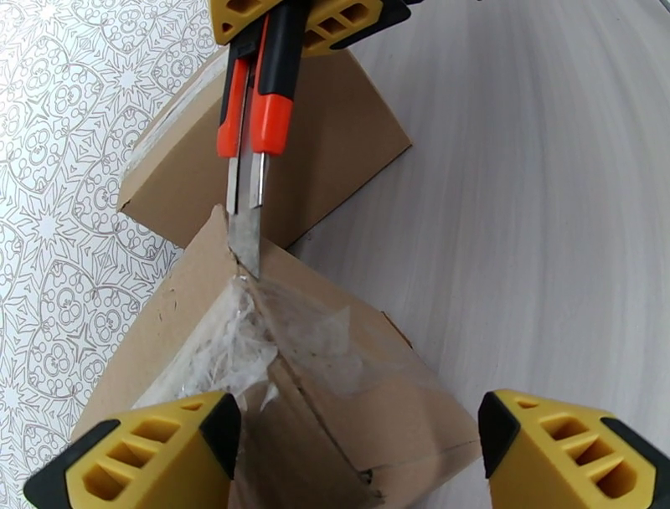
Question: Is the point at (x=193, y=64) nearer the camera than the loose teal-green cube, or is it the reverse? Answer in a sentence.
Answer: This image doesn't seem to have a loose teal-green cube in it.

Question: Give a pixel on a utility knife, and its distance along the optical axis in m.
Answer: (x=251, y=125), 0.111 m

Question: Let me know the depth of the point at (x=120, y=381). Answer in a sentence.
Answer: I'd estimate 0.137 m.

